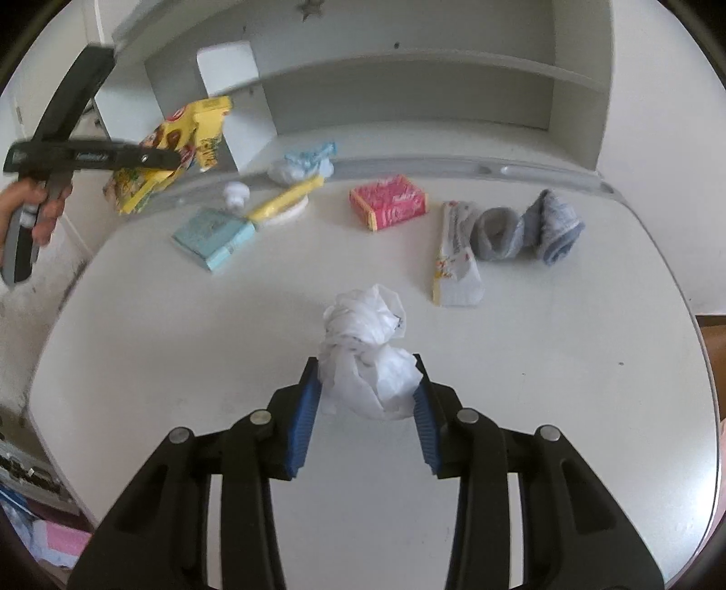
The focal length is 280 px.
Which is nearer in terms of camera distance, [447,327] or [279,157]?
[447,327]

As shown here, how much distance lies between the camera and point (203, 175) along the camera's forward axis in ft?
1.220

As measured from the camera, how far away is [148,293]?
222 mm

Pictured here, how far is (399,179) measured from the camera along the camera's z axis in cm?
21.9

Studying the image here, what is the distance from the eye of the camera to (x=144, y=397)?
155 millimetres

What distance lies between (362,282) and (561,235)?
0.134 metres

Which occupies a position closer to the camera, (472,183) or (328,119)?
(472,183)

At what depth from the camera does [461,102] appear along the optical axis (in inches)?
13.22

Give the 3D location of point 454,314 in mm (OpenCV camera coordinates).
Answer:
(54, 8, 158)

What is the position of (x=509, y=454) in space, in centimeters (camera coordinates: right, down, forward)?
(4.1, 4.4, 6.2)

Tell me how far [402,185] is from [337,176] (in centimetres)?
9.2

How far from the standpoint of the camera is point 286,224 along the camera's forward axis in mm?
236

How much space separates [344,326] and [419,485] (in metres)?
0.083

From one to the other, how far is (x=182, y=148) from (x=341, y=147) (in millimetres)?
204

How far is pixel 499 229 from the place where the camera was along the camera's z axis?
0.158 metres

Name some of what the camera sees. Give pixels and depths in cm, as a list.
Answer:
- rolled blue cloth [556,227]: 14.0 cm
- white table [544,385]: 12.3 cm
- grey sock [497,232]: 15.9 cm
- crumpled white plastic bag [368,349]: 10.2 cm
- yellow tube [286,199]: 23.5 cm
- white shelves [408,91]: 33.9 cm

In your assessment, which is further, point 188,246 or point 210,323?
point 188,246

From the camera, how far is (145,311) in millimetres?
208
